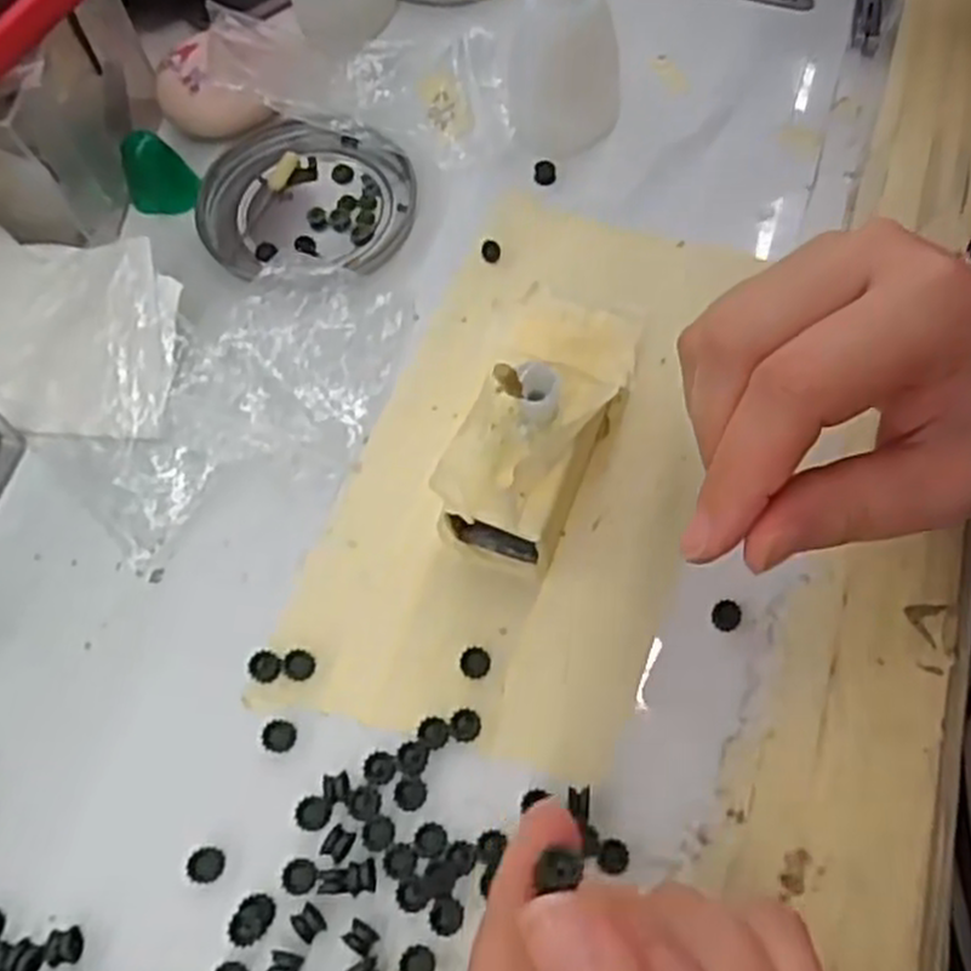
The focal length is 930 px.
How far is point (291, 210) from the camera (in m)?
0.347
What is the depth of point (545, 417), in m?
0.269
